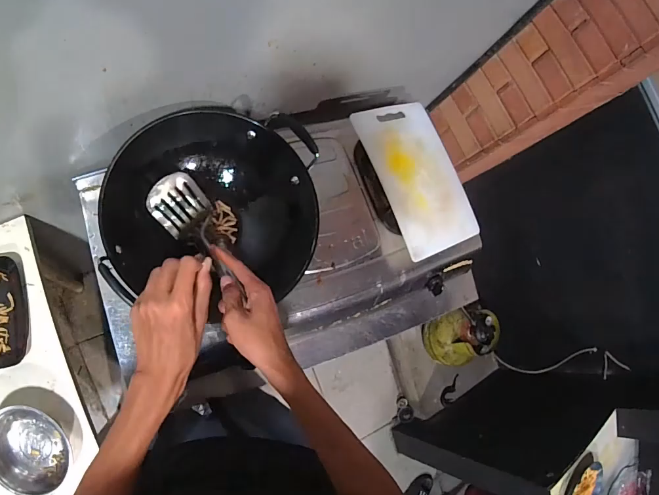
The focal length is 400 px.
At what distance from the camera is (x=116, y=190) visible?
491 mm

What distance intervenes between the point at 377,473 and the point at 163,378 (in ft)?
0.831

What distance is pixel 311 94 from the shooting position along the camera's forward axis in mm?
763

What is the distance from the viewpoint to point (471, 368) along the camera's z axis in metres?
1.718

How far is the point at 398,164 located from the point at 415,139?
7.7 cm

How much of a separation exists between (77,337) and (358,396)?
3.757 feet

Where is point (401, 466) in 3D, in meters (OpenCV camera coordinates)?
(0.385, 0.967, 1.642)

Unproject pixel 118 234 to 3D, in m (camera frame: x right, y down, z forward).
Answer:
(-0.284, -0.020, 0.495)

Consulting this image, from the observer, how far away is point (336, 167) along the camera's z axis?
759mm

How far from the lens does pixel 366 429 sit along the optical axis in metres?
1.562

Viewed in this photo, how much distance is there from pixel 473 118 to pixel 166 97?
815mm

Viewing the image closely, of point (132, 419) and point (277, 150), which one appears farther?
point (277, 150)

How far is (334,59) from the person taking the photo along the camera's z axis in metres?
0.667

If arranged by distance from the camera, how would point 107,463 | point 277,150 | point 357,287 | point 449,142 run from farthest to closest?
point 449,142, point 357,287, point 277,150, point 107,463

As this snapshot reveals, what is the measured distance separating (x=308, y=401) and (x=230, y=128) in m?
0.413

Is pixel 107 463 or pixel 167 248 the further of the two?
pixel 167 248

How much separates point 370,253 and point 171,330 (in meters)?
0.460

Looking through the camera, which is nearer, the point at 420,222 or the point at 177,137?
the point at 177,137

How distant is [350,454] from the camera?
383 mm

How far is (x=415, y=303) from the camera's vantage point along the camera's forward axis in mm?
862

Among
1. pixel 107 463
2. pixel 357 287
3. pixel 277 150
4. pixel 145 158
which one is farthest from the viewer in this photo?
pixel 357 287

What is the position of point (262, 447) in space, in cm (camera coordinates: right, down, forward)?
(-8.4, 28.7, 52.6)

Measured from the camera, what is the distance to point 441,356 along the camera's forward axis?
1.525m
